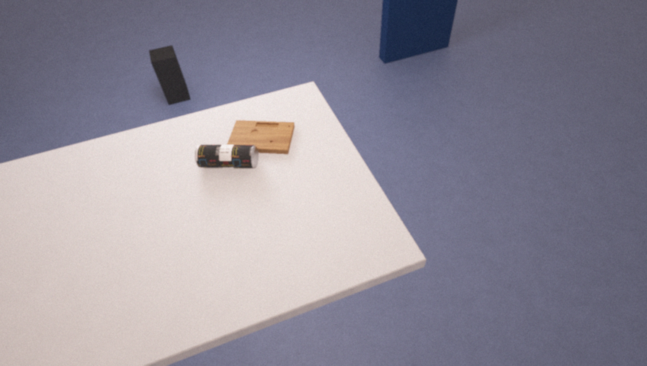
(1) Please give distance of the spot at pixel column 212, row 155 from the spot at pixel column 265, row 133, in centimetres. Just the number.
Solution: 15
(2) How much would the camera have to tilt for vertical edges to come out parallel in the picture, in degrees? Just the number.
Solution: 49
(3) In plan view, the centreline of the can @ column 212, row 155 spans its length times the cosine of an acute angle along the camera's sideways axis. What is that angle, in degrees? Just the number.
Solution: 4
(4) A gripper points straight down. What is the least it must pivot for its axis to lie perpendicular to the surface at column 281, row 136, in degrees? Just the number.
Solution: 0
